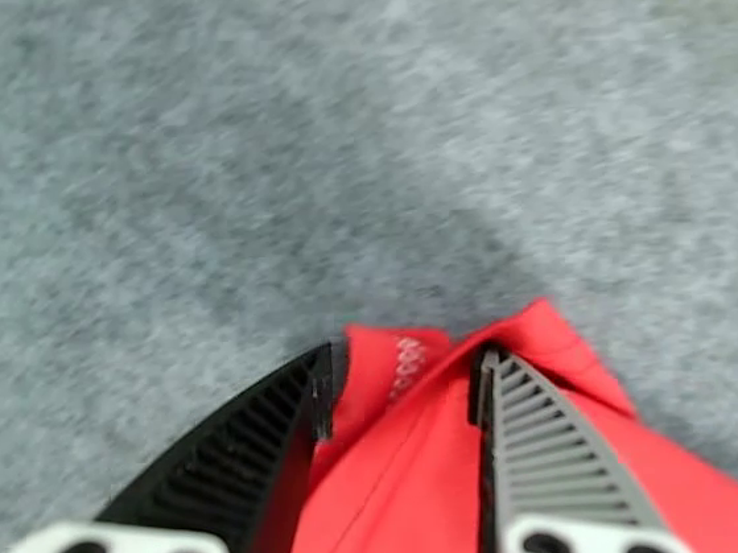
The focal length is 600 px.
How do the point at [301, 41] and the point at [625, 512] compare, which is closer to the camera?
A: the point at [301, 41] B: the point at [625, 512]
B
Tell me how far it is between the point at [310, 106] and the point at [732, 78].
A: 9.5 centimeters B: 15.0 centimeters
A
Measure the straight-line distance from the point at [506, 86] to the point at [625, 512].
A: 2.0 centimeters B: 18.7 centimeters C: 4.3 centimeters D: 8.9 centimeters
D
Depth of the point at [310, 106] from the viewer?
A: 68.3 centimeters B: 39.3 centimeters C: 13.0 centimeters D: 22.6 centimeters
C
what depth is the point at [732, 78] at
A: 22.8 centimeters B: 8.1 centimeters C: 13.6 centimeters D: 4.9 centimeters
C
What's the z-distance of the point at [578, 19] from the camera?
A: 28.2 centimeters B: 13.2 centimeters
B
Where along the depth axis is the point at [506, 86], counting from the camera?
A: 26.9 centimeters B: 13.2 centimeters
B
